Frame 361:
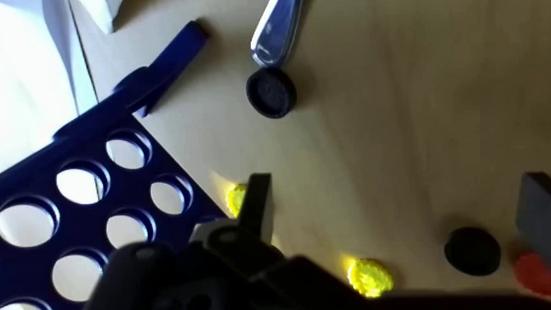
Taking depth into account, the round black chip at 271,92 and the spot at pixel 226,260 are 175 mm apart.
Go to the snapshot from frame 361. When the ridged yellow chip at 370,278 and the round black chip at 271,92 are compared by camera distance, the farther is the ridged yellow chip.
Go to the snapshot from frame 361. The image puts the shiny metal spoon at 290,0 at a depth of 234 mm.
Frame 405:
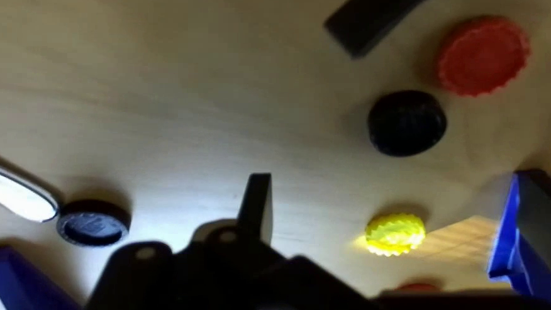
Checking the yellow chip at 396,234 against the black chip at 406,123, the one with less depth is the black chip.
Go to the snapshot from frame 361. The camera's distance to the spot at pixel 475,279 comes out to 279 mm.
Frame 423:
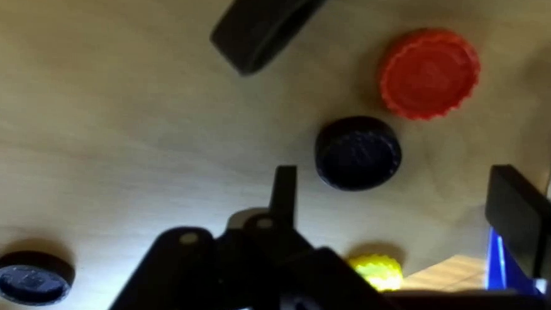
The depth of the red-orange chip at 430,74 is 142 mm.
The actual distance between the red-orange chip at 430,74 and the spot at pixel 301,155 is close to 55 mm.
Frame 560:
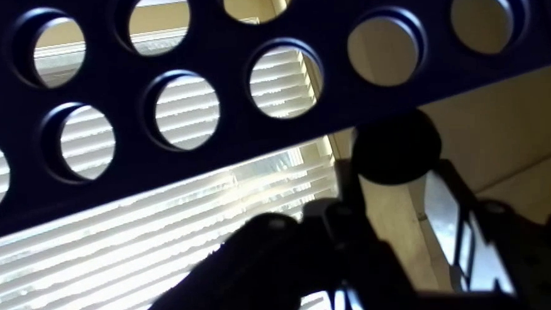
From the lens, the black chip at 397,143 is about 159 mm away.
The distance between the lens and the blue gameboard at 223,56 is 150 mm.
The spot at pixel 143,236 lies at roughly 668 mm from the camera.
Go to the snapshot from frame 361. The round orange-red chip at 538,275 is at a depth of 248 mm.
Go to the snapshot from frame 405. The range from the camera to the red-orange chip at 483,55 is 156 mm.
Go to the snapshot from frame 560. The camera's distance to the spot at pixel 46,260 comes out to 624 mm.
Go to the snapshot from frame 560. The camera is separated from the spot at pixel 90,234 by 643 mm.
